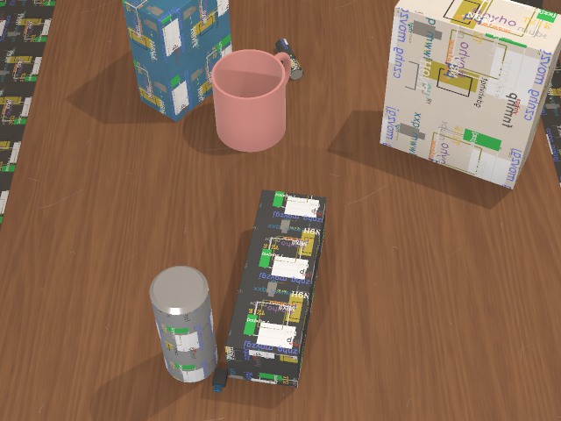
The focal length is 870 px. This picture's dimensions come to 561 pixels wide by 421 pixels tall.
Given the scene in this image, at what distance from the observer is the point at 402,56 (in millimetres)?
958

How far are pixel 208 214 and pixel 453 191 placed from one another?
28.9 centimetres

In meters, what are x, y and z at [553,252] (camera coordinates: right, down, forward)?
(0.303, 0.046, 0.968)

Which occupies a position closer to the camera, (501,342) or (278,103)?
(501,342)

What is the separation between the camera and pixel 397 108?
1.018 meters

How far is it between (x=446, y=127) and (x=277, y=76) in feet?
0.703

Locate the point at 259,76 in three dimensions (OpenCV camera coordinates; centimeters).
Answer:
(-2.6, -16.6, 108.3)

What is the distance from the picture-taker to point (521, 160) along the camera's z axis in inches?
39.16

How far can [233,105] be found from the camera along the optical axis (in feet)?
3.323

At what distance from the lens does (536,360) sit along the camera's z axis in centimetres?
88.2

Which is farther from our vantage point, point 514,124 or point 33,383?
point 514,124

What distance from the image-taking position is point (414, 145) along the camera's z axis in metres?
1.049

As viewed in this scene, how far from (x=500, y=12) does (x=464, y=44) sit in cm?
4.9

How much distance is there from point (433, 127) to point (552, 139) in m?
1.240

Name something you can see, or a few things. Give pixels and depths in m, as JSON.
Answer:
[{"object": "plug", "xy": [219, 379], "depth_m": 0.866}, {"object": "battery", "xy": [294, 64], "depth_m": 1.142}]

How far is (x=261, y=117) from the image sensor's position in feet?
3.367

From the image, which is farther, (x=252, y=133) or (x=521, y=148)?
(x=252, y=133)

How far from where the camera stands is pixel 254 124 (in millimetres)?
1032
